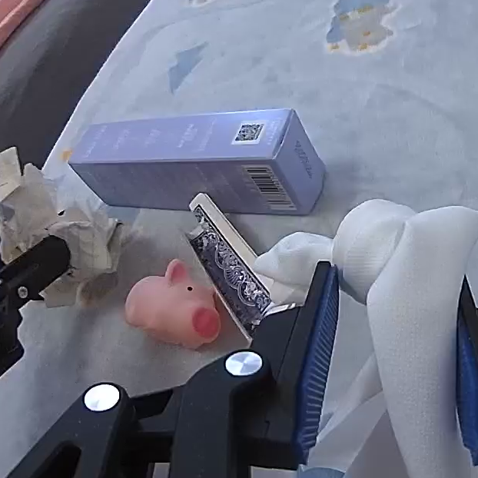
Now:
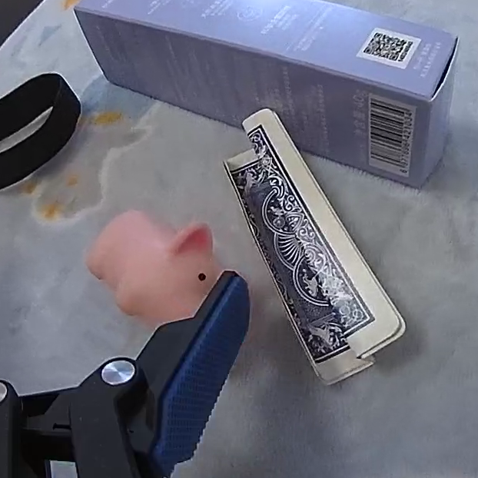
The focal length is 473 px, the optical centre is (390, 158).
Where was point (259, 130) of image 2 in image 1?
[198, 208]
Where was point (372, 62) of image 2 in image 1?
[240, 145]
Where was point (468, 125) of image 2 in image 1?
[339, 161]
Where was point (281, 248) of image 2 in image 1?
[229, 277]
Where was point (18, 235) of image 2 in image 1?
[71, 321]
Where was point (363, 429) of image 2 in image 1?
hidden
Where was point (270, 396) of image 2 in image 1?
hidden
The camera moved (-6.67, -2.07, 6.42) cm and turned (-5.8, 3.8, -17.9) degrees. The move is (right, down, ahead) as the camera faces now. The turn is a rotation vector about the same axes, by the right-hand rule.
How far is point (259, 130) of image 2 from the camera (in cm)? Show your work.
Same point in image 1: (198, 208)
Lens distortion: too large to triangulate
Estimated depth: about 15.1 cm
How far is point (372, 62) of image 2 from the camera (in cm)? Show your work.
Same point in image 1: (240, 145)
Lens distortion: too large to triangulate
Estimated depth: about 13.3 cm
